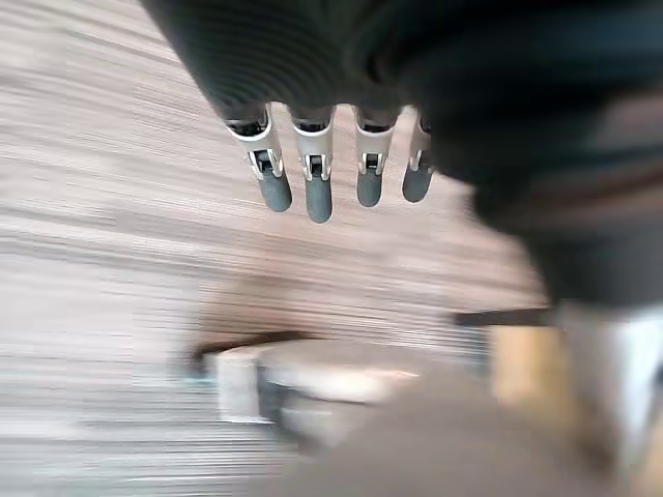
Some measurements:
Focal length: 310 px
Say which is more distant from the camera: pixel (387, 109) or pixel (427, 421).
Pixel (427, 421).
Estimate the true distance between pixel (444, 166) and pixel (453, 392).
15.3 centimetres.
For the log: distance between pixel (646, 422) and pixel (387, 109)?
12.0 centimetres.
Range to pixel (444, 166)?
6.0 centimetres.
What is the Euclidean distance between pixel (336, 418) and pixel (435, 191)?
46.0 centimetres.
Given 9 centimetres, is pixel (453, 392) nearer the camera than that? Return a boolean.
False
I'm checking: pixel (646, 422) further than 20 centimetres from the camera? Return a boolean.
False
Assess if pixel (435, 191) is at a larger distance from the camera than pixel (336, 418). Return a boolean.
True
